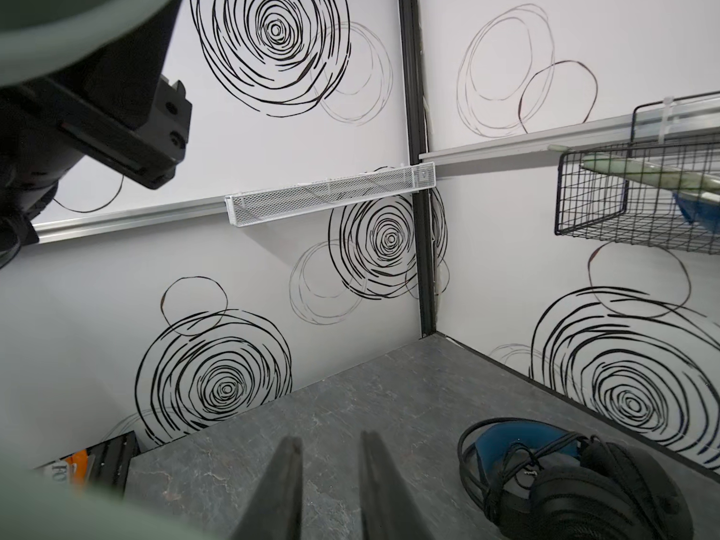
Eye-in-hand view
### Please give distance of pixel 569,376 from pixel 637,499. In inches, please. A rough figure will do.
13

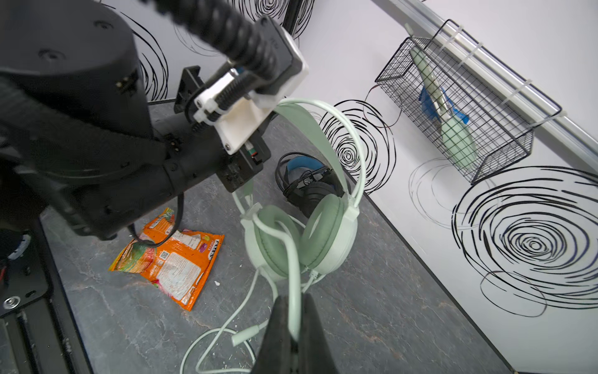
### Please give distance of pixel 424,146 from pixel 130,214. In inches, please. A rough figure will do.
26

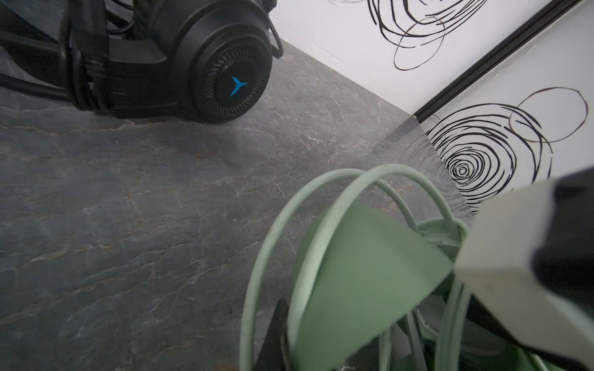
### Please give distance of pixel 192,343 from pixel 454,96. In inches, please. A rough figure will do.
32

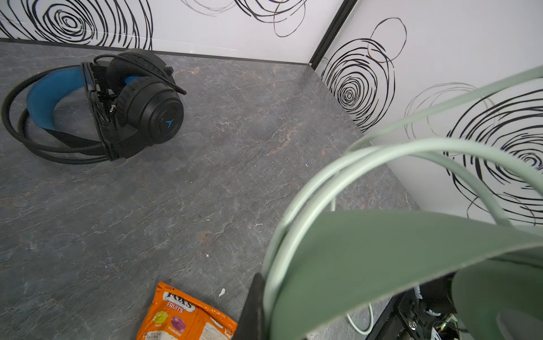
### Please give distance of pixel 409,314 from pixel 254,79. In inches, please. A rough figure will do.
26

